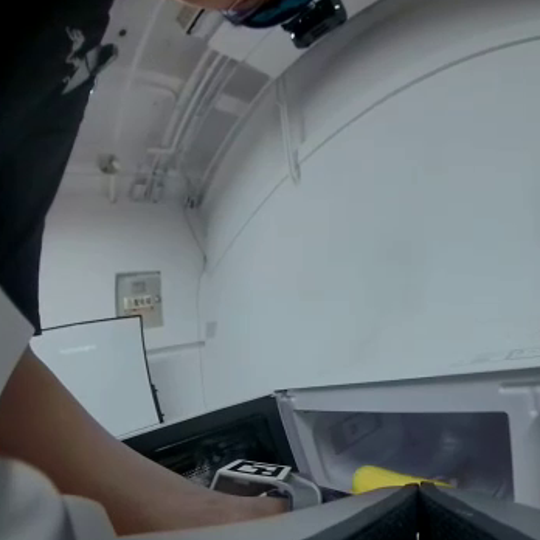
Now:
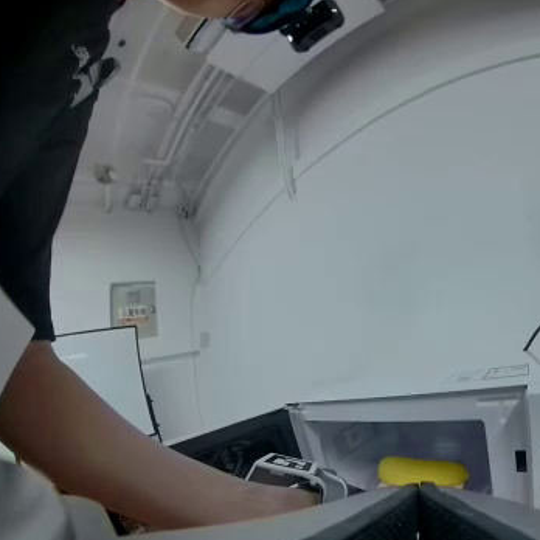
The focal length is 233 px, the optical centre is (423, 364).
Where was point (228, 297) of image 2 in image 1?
[234, 285]
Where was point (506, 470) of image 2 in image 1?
[534, 477]
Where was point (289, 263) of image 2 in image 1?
[293, 248]
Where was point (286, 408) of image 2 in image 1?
[273, 395]
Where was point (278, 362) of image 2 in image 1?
[282, 351]
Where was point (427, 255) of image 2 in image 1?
[437, 237]
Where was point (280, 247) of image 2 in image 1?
[284, 233]
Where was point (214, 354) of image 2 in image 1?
[220, 344]
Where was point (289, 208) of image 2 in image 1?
[294, 193]
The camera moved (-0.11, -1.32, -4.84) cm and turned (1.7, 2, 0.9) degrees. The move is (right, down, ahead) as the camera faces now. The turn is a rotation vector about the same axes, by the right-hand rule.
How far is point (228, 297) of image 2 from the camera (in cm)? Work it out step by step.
Same point in image 1: (234, 285)
Lens distortion: too large to triangulate
Depth by eye ≈ 136.3 cm
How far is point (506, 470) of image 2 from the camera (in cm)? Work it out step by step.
Same point in image 1: (534, 477)
Lens distortion: too large to triangulate
Depth by eye ≈ 19.7 cm
